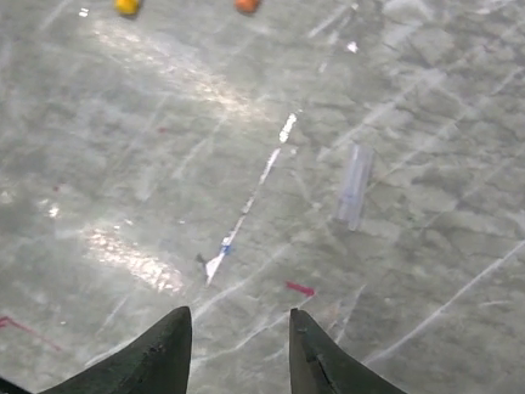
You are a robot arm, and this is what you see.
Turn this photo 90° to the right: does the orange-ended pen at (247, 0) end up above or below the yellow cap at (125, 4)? below
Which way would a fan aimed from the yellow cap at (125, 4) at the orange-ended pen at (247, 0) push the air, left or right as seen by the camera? right
